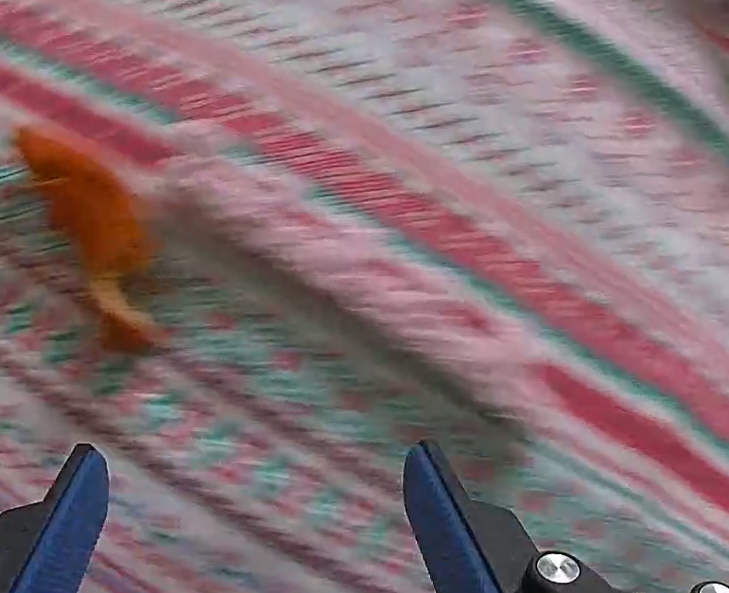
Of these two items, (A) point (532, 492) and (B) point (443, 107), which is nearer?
(A) point (532, 492)

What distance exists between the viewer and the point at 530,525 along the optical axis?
0.541 feet

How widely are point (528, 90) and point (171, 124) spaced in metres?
0.14

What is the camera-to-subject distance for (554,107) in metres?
0.22

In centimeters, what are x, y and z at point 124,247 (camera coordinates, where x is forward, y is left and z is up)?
(15.0, 6.5, 1.4)

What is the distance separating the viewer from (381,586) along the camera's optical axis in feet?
0.49

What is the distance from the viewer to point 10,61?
179 millimetres

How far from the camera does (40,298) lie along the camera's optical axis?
0.509 feet

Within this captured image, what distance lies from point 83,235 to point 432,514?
4.72 inches

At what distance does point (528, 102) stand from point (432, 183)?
61mm

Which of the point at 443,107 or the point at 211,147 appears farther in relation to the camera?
the point at 443,107

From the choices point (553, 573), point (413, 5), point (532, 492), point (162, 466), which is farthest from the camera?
point (413, 5)

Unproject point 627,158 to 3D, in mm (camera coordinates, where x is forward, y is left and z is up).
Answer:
(220, -111, 56)

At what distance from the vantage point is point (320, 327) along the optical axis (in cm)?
17.1

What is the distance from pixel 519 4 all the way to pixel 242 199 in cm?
16.2

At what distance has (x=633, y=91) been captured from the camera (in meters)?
0.23

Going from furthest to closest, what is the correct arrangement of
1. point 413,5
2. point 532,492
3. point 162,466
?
point 413,5, point 532,492, point 162,466

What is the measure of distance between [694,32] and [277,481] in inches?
13.36

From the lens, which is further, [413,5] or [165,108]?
[413,5]

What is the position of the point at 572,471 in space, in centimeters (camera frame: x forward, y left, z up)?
(17.3, -6.8, -5.4)

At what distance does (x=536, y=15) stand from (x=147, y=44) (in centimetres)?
16.6

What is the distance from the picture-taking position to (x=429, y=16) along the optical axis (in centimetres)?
22.0

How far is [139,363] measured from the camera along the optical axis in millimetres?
155
